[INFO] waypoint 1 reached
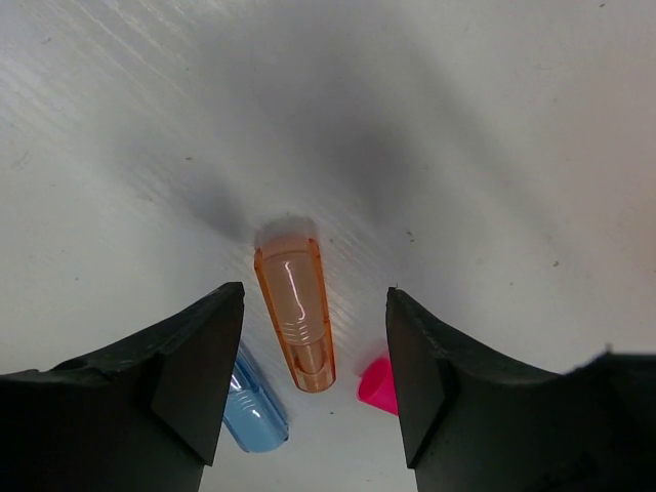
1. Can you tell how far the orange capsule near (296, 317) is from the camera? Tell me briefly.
Depth: 17.1 centimetres.
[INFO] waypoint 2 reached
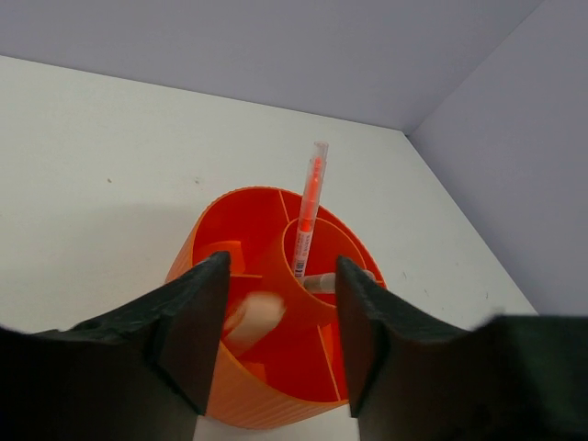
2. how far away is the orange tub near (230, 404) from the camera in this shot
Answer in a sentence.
That's 19.4 centimetres.
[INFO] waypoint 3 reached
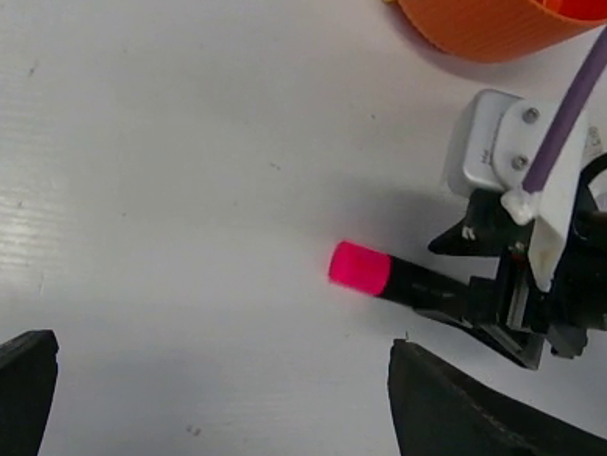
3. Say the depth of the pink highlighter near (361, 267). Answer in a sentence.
The pink highlighter near (361, 267) sits about 37.3 centimetres away.
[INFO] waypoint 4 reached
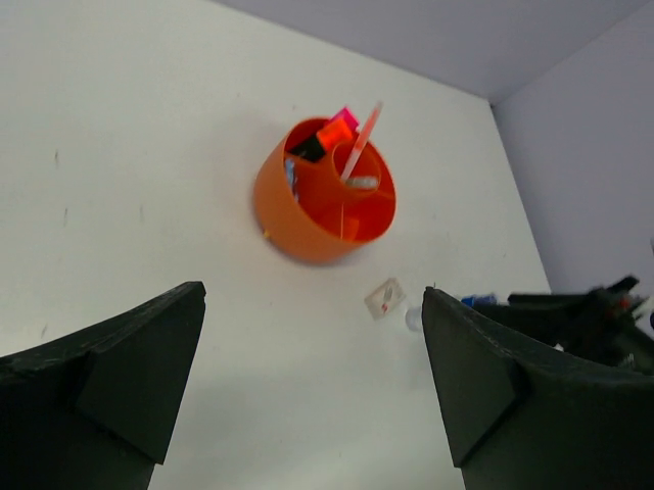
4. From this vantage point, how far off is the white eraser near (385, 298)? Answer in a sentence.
It's 51.2 centimetres away.
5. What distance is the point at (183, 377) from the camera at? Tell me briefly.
Around 12.9 centimetres.
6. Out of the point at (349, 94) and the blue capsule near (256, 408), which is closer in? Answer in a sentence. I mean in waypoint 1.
The closer one is the point at (349, 94).
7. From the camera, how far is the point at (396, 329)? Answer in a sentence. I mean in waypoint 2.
It's about 7.4 centimetres away.
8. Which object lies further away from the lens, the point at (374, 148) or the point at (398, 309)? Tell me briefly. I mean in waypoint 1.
the point at (374, 148)
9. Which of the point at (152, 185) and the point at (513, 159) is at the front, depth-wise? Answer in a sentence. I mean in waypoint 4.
The point at (152, 185) is closer to the camera.
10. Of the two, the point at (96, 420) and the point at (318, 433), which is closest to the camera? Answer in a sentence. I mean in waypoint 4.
The nearer one is the point at (96, 420).
